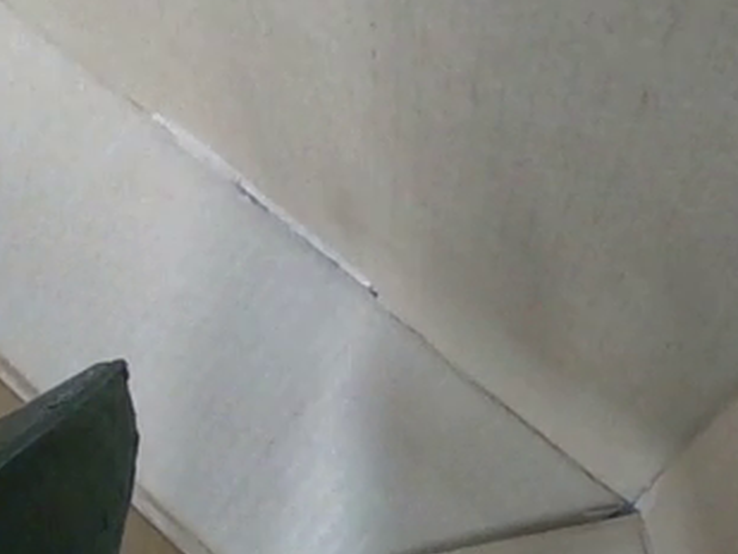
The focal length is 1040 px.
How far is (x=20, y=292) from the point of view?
22.2cm

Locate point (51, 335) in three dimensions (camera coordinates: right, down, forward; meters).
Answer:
(-0.065, 0.012, 0.219)

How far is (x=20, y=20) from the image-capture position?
228 millimetres

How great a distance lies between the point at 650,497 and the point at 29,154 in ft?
0.475

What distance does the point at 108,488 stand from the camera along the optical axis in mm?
137

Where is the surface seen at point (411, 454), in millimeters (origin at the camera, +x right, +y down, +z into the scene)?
(9, 34, 197)

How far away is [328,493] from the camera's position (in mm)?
201

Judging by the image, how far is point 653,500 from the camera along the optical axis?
0.584 feet

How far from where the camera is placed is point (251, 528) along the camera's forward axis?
0.670 feet

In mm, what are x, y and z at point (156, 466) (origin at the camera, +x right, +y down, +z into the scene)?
(-42, 38, 211)

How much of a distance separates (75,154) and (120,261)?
26 mm

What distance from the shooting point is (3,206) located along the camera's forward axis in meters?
0.225

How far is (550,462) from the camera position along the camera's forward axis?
19.1 centimetres

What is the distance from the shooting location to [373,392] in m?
0.200

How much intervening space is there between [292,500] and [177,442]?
2.6cm
